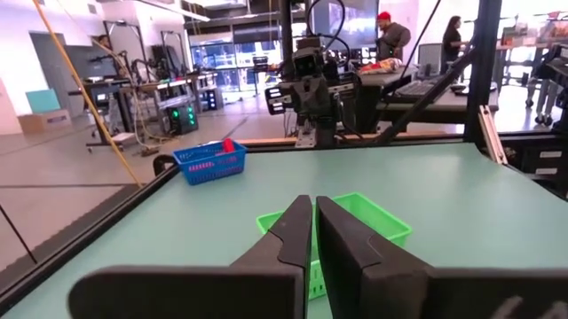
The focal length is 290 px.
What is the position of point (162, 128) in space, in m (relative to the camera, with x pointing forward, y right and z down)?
(4.594, -1.979, -0.552)

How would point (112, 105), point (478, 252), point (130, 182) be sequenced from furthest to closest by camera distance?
1. point (112, 105)
2. point (130, 182)
3. point (478, 252)

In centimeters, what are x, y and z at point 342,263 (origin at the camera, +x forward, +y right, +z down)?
(7.2, 1.4, 2.5)

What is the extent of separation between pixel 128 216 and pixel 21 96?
17.000 ft

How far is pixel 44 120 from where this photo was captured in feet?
15.10

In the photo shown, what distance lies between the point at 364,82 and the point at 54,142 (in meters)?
5.34

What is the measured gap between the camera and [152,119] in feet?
15.41

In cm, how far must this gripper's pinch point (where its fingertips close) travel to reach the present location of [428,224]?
36.5

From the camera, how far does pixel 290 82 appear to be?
1.899 ft

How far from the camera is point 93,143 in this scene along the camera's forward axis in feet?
14.30

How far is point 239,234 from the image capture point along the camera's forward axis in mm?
428

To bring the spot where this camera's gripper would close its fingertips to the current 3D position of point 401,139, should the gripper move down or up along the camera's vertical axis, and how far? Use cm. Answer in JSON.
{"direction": "up", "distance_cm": 8.1}

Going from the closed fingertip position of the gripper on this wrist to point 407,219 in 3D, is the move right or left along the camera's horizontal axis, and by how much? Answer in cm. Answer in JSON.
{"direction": "right", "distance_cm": 17.2}

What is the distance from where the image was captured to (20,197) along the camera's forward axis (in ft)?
9.00

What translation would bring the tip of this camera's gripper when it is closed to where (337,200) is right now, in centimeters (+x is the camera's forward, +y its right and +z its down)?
(28.2, 6.0, 3.3)

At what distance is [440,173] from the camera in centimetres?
57.1

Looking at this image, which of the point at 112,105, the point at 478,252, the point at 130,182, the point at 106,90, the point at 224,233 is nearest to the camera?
the point at 478,252

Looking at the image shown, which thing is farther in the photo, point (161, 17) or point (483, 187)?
point (161, 17)

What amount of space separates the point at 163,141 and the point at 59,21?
2.13 m

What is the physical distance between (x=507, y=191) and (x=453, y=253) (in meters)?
0.23

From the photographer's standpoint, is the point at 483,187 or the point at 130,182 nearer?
the point at 483,187

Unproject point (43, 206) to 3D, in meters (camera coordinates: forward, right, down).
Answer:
(2.527, -2.165, 0.397)

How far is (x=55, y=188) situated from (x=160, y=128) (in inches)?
77.13

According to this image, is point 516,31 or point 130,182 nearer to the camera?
point 130,182

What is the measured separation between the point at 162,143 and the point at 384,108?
3756 mm

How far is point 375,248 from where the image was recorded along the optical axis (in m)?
0.07

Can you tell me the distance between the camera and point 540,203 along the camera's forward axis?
1.431ft
